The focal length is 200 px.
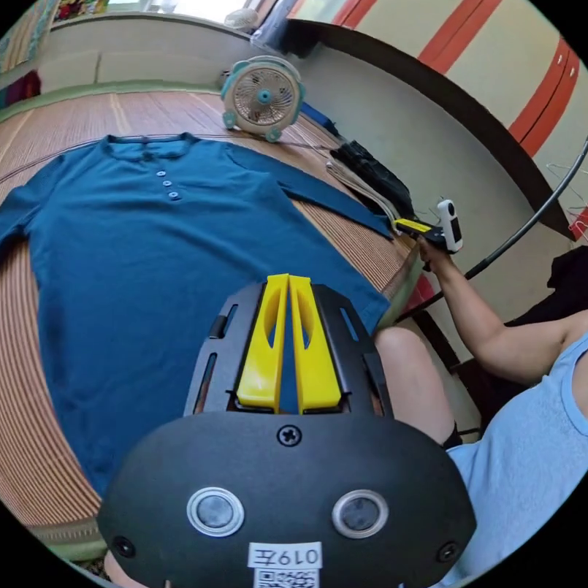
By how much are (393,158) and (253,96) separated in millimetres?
1087

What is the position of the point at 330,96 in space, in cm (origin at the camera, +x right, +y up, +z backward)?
(30.4, 149.2, -108.8)

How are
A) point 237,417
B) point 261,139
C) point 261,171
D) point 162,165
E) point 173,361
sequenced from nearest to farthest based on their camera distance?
point 237,417, point 173,361, point 162,165, point 261,171, point 261,139

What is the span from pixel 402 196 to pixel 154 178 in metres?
0.824

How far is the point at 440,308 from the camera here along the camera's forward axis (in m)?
1.484

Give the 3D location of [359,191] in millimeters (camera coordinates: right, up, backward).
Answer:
(262, 401, -723)

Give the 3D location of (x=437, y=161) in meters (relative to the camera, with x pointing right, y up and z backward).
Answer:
(0.980, 0.856, -0.996)

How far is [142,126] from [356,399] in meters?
0.783

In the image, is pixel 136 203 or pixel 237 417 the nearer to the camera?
pixel 237 417

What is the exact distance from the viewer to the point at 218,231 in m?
0.332

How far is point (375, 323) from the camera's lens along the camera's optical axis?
1.332 feet

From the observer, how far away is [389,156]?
115.3 cm

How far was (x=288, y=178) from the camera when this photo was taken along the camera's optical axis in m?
0.521

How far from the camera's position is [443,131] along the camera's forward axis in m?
0.858

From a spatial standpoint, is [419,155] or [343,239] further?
[419,155]

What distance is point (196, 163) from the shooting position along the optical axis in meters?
0.391

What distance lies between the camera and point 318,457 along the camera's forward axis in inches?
1.76

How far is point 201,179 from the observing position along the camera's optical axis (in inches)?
14.57

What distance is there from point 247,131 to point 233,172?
0.403 meters

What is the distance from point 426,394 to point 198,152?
76.2 cm

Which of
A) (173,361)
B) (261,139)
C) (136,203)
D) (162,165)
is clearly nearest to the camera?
(173,361)

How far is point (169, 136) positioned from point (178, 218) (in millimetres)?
375

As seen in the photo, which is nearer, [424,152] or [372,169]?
[372,169]
